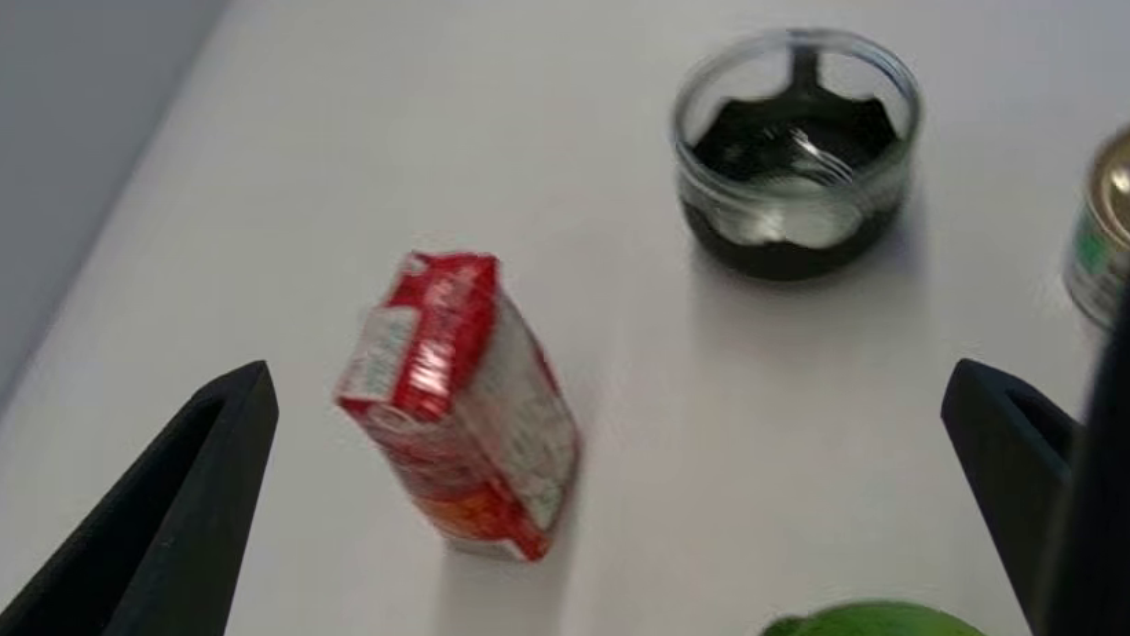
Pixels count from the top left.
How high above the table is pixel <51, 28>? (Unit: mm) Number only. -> 70
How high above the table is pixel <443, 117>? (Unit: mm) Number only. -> 0
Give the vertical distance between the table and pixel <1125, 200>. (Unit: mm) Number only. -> 35
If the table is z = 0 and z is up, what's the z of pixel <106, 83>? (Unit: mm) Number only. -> 36
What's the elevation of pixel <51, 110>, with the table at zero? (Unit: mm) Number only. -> 51
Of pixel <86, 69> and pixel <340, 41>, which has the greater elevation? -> pixel <86, 69>
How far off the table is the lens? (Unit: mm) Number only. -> 249
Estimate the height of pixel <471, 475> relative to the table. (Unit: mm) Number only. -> 54
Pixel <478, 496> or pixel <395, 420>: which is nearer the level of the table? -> pixel <478, 496>
